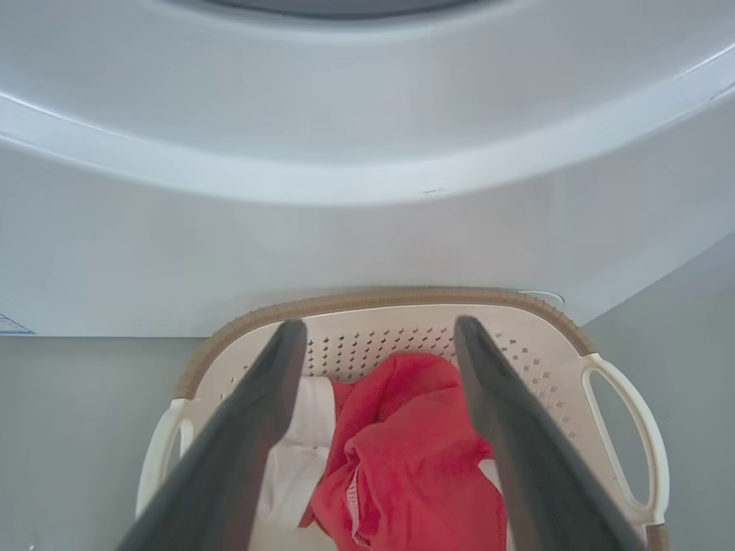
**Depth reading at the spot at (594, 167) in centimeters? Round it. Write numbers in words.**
twenty centimetres

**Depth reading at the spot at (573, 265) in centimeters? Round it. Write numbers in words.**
twenty-nine centimetres

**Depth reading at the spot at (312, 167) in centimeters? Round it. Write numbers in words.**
twenty centimetres

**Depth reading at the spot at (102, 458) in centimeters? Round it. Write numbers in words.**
thirty-two centimetres

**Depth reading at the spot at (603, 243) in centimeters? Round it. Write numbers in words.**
twenty-seven centimetres

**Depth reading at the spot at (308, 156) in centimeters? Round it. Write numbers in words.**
twenty centimetres

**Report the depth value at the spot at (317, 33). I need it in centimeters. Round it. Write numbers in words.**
fifteen centimetres

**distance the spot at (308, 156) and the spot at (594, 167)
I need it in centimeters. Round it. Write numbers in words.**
sixteen centimetres

